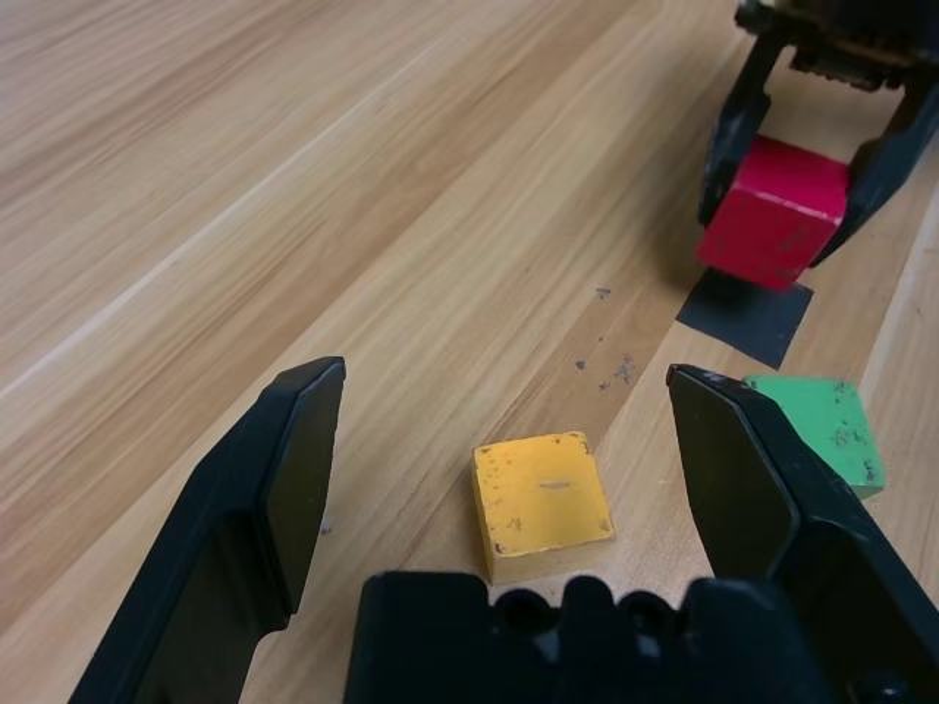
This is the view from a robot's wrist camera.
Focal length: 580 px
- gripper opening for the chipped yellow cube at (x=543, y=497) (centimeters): 4.0
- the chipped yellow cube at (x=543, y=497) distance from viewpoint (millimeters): 182
